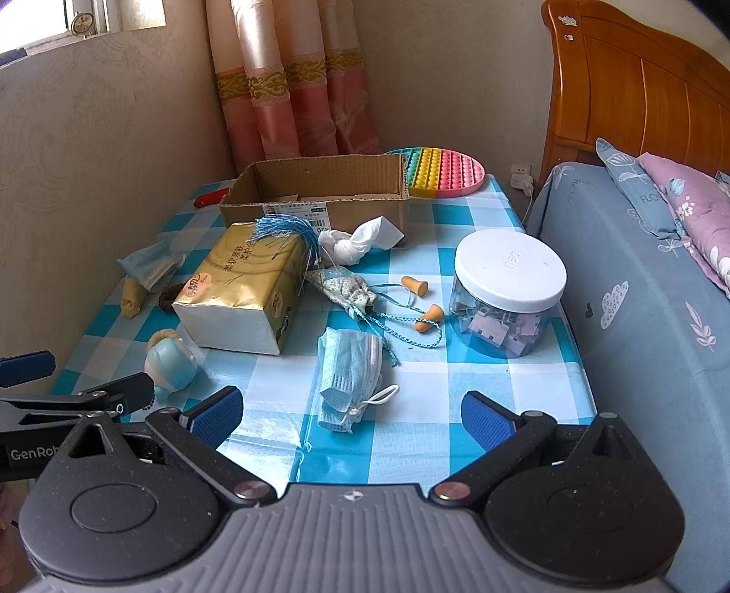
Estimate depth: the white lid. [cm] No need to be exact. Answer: Roughly 23 cm.
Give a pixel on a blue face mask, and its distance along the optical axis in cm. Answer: (349, 370), 24 cm
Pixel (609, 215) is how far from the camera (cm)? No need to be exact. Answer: 64 cm from the camera.
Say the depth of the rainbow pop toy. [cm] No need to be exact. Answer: I'd say 52 cm.
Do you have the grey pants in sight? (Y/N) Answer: N
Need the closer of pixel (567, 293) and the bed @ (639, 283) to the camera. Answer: The bed @ (639, 283), it seems.
